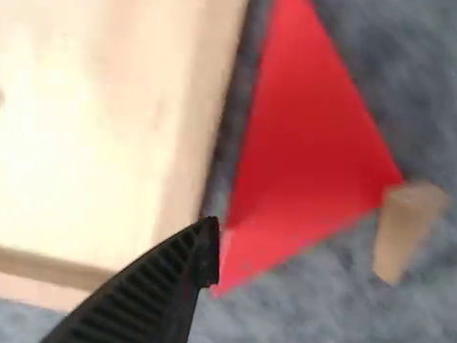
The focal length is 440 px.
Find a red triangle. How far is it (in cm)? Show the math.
Pixel: (304, 163)
Endpoints: (246, 130), (395, 162)
Size in pixels = √((395 − 246)² + (162 − 130)²) = 152 px
Physical size ≈ 4.4 cm
Depth = focal length × physical size / size in pixels = 440 × 4.4 / 152 = 12.7 cm
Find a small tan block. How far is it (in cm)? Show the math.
Pixel: (405, 221)
Endpoints: (372, 268), (428, 182)
Size in pixels = √((428 − 372)² + (268 − 182)²) = 103 px
Physical size ≈ 3.3 cm
Depth = focal length × physical size / size in pixels = 440 × 3.3 / 103 = 14.1 cm
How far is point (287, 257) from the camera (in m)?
0.142
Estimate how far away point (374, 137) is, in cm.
12.5
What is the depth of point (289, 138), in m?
0.126
